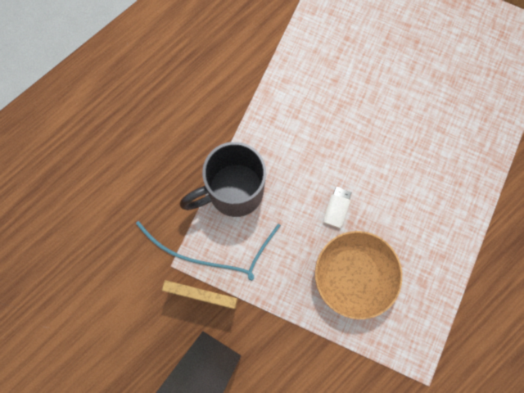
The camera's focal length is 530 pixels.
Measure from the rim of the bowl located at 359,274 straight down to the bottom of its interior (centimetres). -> 3.7 centimetres.
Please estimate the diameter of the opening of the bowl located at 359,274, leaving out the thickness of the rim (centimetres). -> 10.0 centimetres.
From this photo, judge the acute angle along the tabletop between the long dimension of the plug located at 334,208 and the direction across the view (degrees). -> 70 deg.
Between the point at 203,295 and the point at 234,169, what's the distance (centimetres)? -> 17.4 centimetres.
